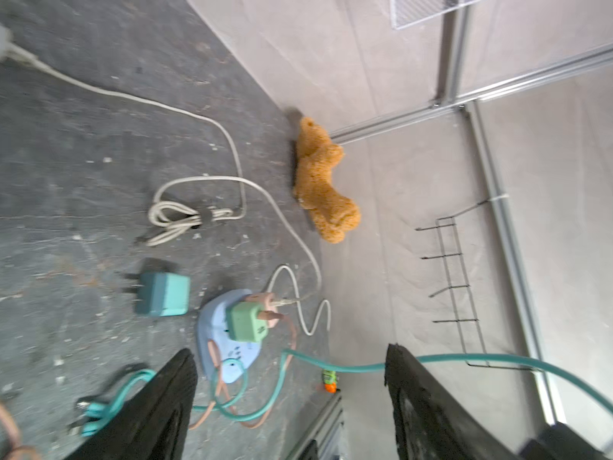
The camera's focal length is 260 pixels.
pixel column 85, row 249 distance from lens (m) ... 0.219
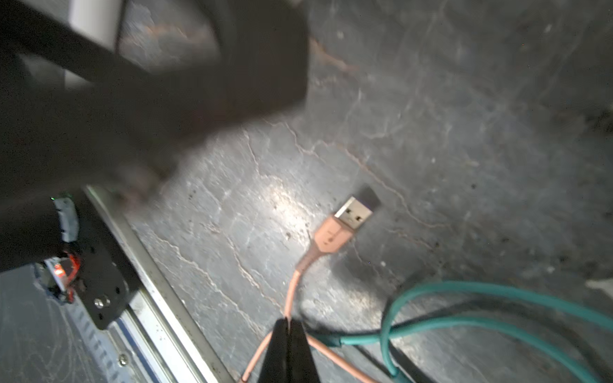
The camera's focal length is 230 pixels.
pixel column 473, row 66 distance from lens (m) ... 0.099
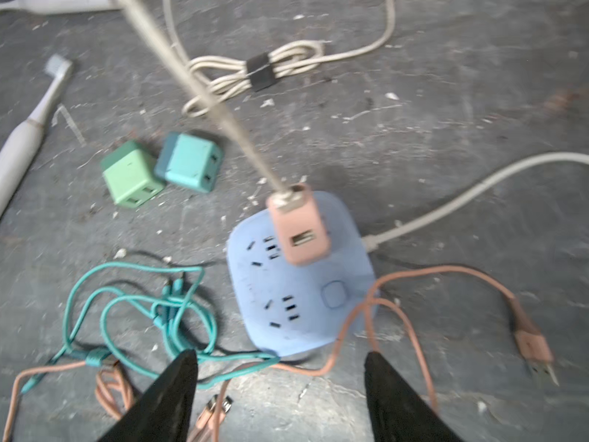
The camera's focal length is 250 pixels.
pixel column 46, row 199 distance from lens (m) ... 0.258
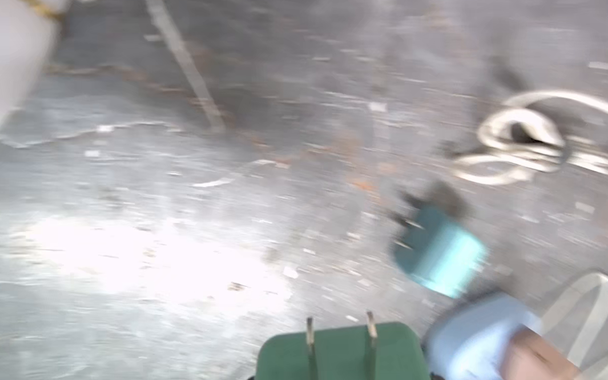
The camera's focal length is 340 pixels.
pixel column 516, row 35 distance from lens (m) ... 0.187
